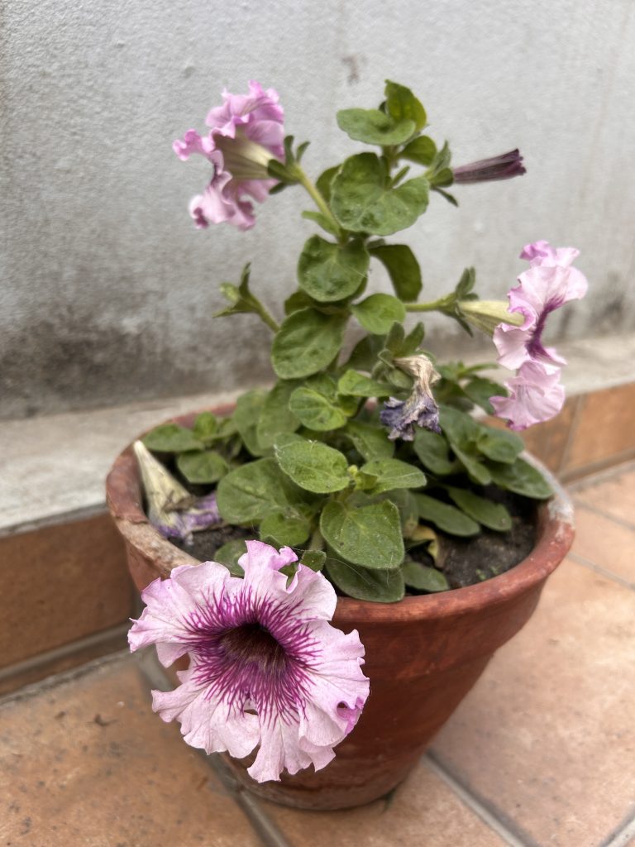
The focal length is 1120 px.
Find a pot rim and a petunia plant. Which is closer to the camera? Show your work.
Pot rim: at (360, 608), depth ≈ 40.3 cm
Petunia plant: at (361, 366), depth ≈ 47.6 cm
Compare the depths: 40.3 < 47.6
Answer: pot rim
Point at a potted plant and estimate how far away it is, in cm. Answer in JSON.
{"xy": [346, 478], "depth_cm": 41.9}
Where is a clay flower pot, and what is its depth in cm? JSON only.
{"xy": [394, 648], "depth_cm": 41.2}
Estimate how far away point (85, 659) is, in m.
0.551
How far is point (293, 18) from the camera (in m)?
0.603
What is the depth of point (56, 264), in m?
0.566
